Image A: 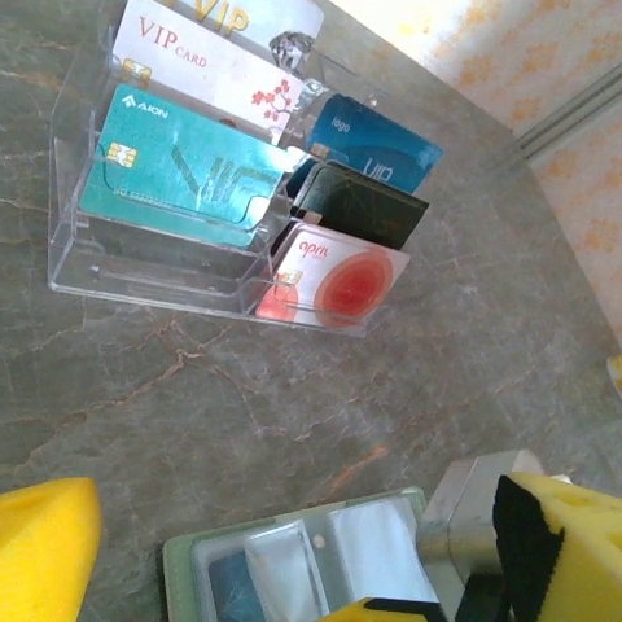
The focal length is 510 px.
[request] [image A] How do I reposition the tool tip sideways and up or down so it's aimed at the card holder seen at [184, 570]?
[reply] 42 mm to the left / 105 mm down
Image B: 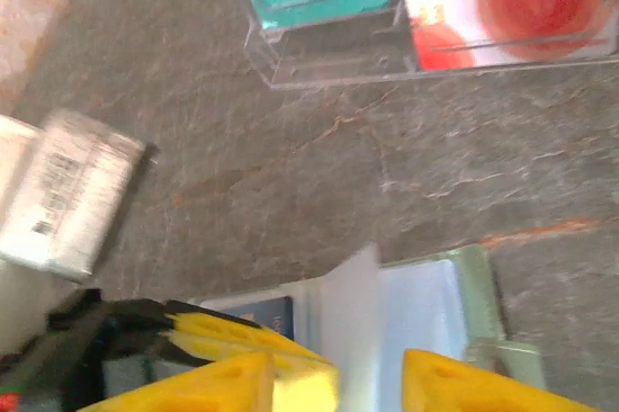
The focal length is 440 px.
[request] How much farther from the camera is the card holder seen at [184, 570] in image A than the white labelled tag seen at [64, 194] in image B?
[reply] 84 mm
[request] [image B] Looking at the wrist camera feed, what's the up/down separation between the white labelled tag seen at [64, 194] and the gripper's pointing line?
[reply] 25 mm up
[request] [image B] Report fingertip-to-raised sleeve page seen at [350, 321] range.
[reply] Approx. 101 mm
